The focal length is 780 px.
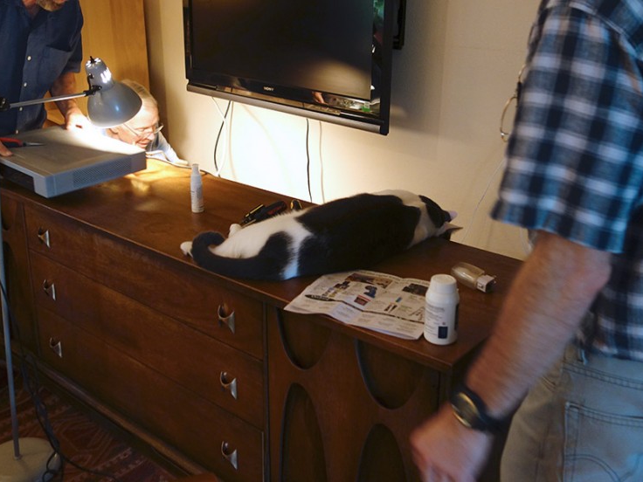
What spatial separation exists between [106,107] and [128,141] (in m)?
1.05

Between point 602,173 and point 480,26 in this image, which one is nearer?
point 602,173

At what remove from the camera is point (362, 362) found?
1447 mm

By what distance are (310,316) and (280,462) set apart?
436mm

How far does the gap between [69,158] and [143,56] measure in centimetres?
116

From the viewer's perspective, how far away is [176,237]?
1.81 m

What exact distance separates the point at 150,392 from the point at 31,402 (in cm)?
65

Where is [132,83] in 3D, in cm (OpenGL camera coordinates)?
(-73, 61, -300)

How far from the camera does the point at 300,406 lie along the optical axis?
5.32 feet

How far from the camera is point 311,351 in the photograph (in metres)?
1.55

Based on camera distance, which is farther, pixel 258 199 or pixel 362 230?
pixel 258 199

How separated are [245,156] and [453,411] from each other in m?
2.23

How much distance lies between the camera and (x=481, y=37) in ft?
7.02

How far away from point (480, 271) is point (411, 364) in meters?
0.29

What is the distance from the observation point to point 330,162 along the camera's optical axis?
2.69 metres

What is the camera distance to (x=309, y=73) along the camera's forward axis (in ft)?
7.80

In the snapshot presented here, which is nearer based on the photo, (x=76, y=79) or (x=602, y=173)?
(x=602, y=173)

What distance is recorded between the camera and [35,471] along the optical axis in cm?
202

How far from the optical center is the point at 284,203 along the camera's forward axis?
194 cm

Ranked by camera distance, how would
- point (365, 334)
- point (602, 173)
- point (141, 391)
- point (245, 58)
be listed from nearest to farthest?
point (602, 173), point (365, 334), point (141, 391), point (245, 58)

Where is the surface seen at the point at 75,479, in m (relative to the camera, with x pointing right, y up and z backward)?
(-0.66, -0.64, -2.07)

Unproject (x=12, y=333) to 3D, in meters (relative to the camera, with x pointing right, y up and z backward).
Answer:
(-0.98, -0.29, -2.46)

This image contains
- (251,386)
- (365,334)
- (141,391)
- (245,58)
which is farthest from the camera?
(245,58)
